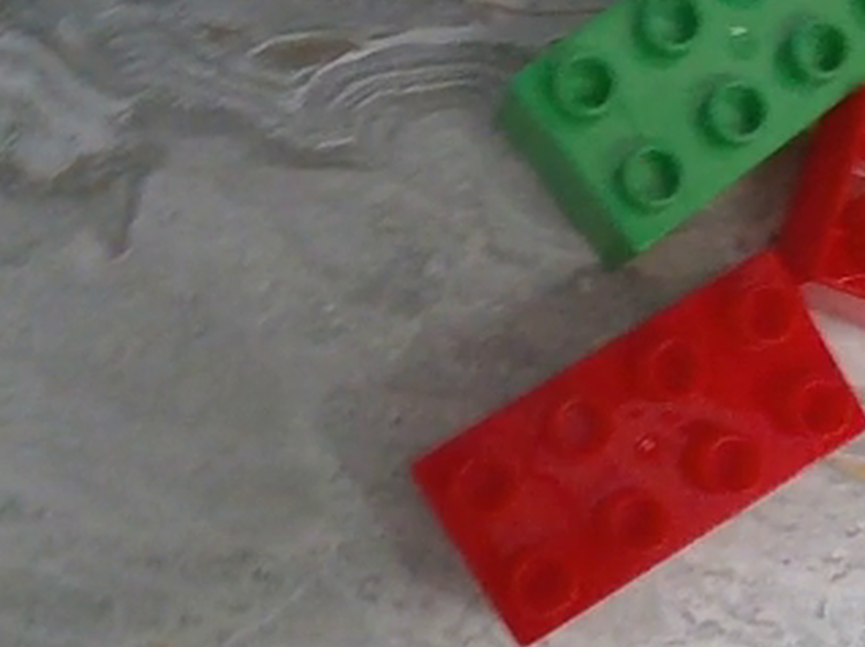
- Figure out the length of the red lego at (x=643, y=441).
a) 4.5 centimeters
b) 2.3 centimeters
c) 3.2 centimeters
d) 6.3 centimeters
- d
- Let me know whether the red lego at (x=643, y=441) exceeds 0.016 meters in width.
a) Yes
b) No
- a
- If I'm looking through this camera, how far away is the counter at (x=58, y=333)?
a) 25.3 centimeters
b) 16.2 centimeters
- b
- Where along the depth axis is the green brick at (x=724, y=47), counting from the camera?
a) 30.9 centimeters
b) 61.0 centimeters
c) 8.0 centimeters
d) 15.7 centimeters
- d
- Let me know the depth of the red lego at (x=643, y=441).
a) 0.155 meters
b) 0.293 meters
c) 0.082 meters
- a
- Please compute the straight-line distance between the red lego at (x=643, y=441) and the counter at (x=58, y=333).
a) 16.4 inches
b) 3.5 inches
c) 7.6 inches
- b
